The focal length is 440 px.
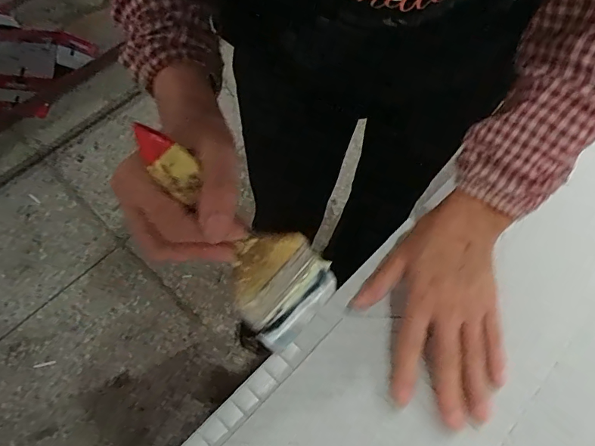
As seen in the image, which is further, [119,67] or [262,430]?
[119,67]

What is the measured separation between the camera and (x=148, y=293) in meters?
1.185

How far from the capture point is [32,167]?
4.731 ft

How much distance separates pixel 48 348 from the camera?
1138 millimetres

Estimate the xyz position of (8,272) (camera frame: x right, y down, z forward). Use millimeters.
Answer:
(-807, 139, 1271)

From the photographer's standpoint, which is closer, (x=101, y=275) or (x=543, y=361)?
(x=543, y=361)

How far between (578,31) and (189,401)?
1051 mm

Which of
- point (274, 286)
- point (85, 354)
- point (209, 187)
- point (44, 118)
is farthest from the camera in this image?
point (44, 118)

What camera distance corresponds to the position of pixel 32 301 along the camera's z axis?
1.210 meters

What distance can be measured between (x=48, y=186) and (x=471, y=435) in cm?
142.7

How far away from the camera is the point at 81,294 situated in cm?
120.5

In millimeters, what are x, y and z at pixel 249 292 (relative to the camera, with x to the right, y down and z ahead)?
(-33, 49, 307)

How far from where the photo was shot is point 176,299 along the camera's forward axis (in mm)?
1172

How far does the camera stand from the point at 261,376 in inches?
13.79

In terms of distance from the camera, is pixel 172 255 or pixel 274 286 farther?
pixel 274 286

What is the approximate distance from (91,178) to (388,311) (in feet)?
4.080

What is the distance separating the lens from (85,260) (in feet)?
4.115

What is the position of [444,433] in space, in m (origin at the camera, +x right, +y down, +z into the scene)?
(0.111, 0.158, 0.320)

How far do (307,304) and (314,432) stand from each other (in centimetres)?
9.6

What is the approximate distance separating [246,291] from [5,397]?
3.582 feet

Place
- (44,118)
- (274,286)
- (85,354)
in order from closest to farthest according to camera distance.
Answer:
(274,286) → (85,354) → (44,118)

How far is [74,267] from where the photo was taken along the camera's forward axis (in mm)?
1247

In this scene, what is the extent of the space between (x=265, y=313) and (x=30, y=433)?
101.7 cm
